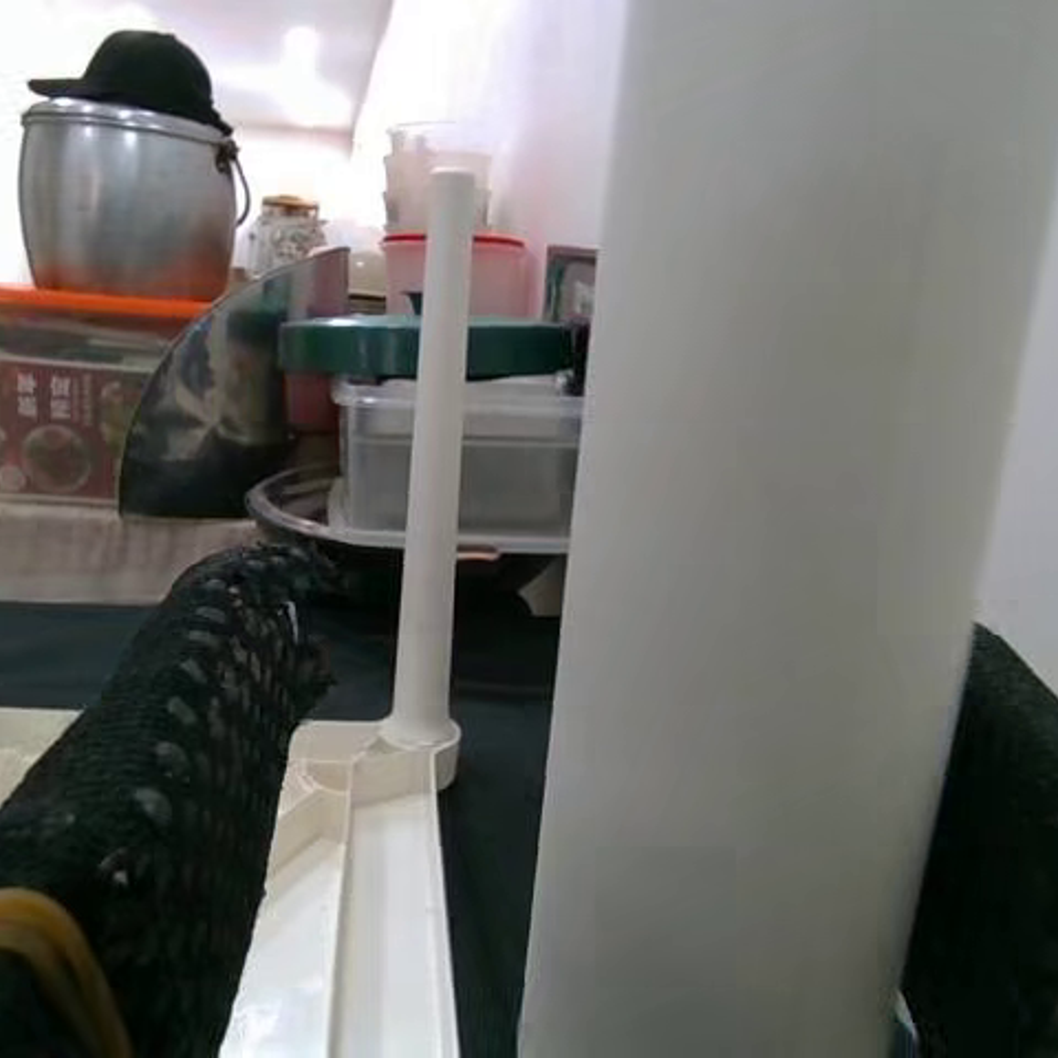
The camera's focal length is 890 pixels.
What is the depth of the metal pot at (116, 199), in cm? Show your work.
True size ≈ 26.0 cm
Edge pixels: (20, 190), (235, 211)
Apparent size = √((235 − 20)² + (211 − 190)²) = 216 px
Distance from the camera = focal length × true size ÷ apparent size = 890 × 26.0 ÷ 216 = 107.1 cm
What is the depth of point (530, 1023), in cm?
8.3
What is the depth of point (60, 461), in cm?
112.4
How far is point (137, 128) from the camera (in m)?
1.061
